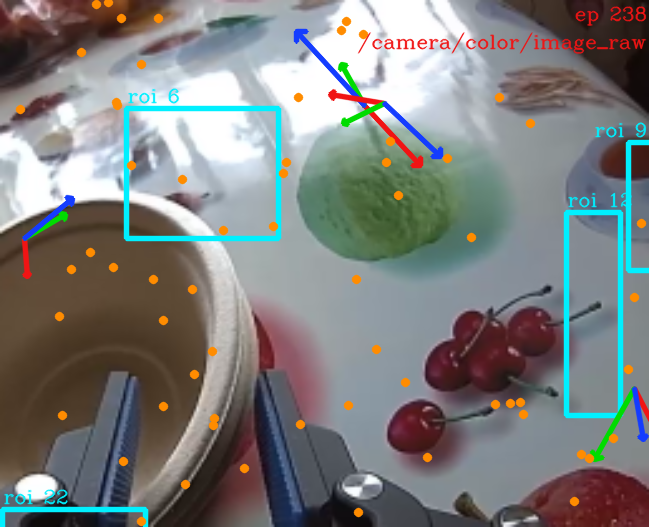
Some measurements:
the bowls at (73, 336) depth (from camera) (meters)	0.174
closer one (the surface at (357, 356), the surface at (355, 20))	surface at (357, 356)
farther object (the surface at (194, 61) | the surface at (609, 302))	surface at (194, 61)
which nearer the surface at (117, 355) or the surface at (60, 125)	surface at (117, 355)
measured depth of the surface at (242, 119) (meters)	0.285
